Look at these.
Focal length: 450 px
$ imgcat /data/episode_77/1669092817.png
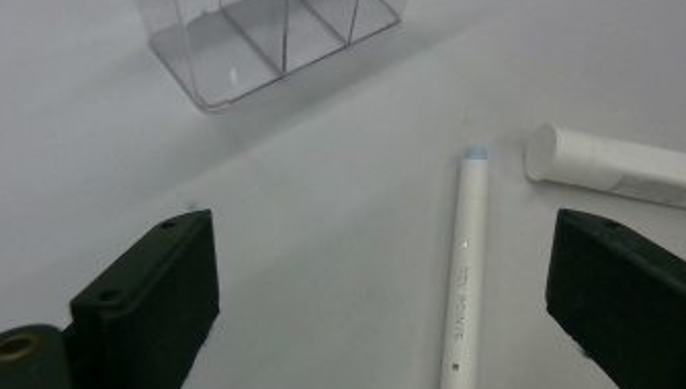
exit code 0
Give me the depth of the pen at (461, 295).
16.7 cm
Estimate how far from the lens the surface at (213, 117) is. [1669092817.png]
20.5 cm
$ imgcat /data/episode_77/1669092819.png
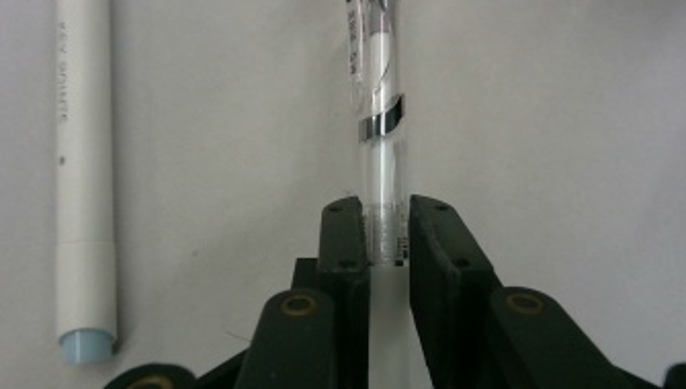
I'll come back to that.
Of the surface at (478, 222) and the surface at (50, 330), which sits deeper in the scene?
The surface at (478, 222)
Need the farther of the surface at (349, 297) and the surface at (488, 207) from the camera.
The surface at (488, 207)
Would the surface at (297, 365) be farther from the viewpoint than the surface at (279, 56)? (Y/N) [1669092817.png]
N
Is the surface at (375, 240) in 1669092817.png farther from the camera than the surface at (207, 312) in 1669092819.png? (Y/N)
Y
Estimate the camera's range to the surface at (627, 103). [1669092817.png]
24.7 cm
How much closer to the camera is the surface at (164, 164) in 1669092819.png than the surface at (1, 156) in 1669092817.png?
5.6 cm
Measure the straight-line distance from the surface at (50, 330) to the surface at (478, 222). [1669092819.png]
12.0 cm
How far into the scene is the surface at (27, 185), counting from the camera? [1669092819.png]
11.9 cm
